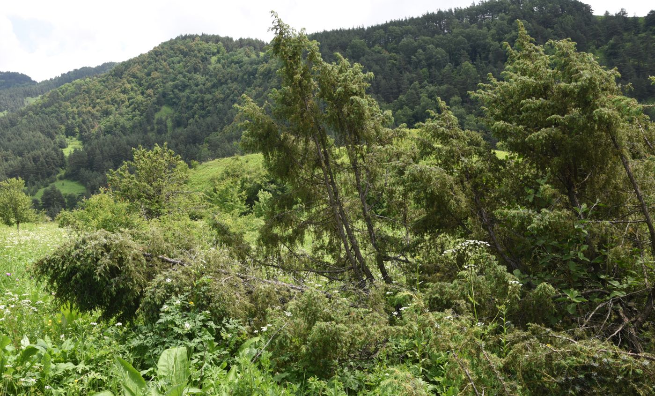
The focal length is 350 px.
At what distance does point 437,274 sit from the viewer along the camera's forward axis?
5.63m

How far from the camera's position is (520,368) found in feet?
9.95

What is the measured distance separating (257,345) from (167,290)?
1390 mm

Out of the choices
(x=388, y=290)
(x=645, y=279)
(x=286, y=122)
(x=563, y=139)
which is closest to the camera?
(x=645, y=279)

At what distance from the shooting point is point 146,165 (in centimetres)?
2064

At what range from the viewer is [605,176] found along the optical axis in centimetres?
497

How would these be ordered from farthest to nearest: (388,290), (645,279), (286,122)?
1. (286,122)
2. (388,290)
3. (645,279)

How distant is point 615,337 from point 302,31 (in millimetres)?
6519

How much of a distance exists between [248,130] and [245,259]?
2.69 metres

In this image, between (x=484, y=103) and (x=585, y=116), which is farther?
(x=484, y=103)

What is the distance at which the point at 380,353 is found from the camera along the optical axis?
3.83m

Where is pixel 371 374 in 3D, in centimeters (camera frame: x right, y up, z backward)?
(45, -181, -360)

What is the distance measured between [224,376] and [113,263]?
2.21m

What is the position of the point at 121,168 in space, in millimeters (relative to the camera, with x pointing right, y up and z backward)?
(-14773, 2110, -25016)

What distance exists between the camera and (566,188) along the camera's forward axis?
17.5 ft

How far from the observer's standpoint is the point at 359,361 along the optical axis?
404 centimetres

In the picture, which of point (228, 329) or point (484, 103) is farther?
point (484, 103)

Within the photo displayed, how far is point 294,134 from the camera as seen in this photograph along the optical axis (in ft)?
23.0

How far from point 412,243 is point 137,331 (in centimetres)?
451

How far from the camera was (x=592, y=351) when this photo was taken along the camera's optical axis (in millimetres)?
2805

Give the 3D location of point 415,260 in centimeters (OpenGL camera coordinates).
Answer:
(160, -114, -639)

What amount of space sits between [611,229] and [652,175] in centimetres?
129

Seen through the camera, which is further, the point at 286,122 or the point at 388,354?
the point at 286,122
